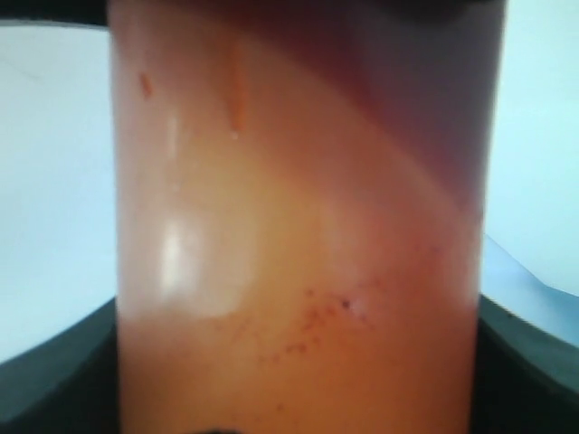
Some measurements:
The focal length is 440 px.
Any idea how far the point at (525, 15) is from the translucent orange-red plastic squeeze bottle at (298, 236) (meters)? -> 0.245
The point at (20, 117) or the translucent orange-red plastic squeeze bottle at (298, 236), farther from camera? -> point at (20, 117)
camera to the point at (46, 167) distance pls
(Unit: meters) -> 0.332
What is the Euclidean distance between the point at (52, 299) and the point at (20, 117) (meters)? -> 0.135
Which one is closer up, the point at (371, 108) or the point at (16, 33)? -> point at (371, 108)
